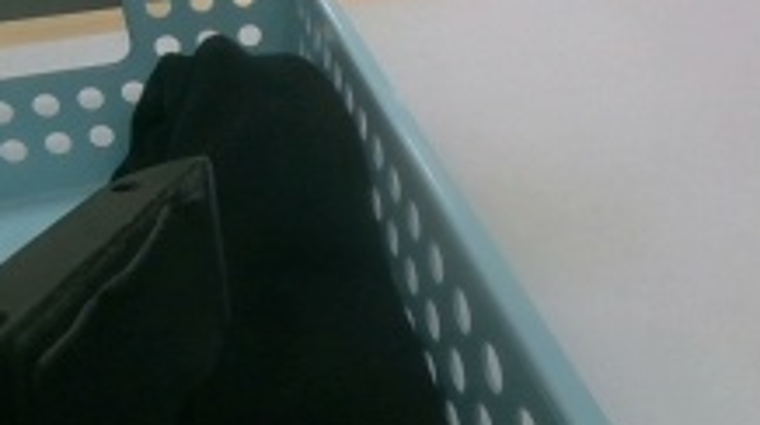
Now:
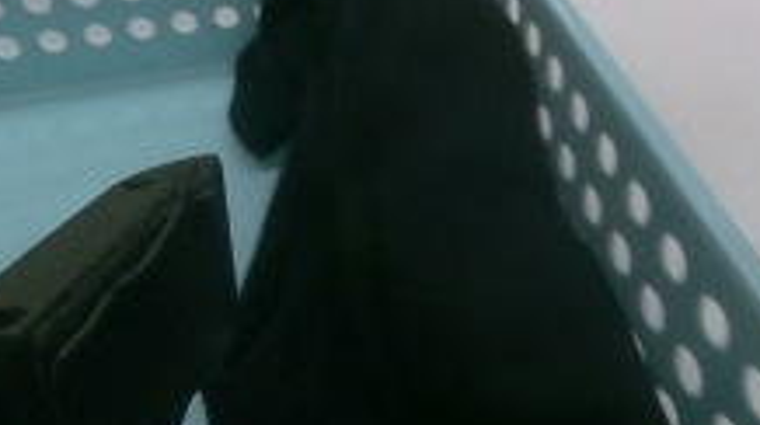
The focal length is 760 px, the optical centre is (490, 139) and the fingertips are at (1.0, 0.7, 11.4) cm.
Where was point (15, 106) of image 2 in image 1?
out of view
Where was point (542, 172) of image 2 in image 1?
[377, 252]
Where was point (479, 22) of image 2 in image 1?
[318, 115]
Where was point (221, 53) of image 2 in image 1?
[96, 173]
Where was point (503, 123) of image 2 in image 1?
[329, 205]
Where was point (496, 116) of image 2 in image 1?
[323, 199]
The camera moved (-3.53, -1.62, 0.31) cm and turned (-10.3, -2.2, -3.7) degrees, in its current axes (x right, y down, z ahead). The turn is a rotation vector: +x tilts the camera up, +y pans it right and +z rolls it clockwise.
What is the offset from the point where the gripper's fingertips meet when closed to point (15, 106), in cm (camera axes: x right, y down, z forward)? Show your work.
In image 1: out of view, so can't triangulate
Estimated depth ≈ 26.7 cm
Right of the camera ≈ -16.9 cm
Down from the camera ≈ -1.2 cm
From the fingertips = (right, down, depth) - fingertips = (-16.9, -1.2, 26.7) - (1.0, 0.7, 11.4) = (-17.9, -1.9, 15.3) cm
Would the fingertips close on that exact spot? no
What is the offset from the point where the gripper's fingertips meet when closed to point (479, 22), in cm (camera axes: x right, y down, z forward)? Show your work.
In image 1: (318, 115)
Lens distortion: small
With the camera's turn undone = (318, 115) rotated by (10.3, 2.2, 3.7) degrees = (351, -34)
Shift in x = 351 - 479 = -128 px
Pixels from centre = 351 - 490 = -139 px
Depth = (focal length · move right - pixels from centre · move ahead) / shift = (760 · (-3.53) - (-139) · 0.31) / (-128) = (-2682.8 - (-43.09)) / (-128) = -2639.71 / (-128) = 20.6 cm
Right of the camera = (x - centre x) · depth / focal length = (479 - 490) · 20.6 / 760 = -0.3 cm
Down from the camera = (y - centre y) · depth / focal length = (22 - 139) · 20.6 / 760 = -3.2 cm
From the fingertips = (right, down, depth) - fingertips = (-0.3, -3.2, 20.6) - (1.0, 0.7, 11.4) = (-1.3, -3.9, 9.2) cm
Would the fingertips close on that exact spot? no
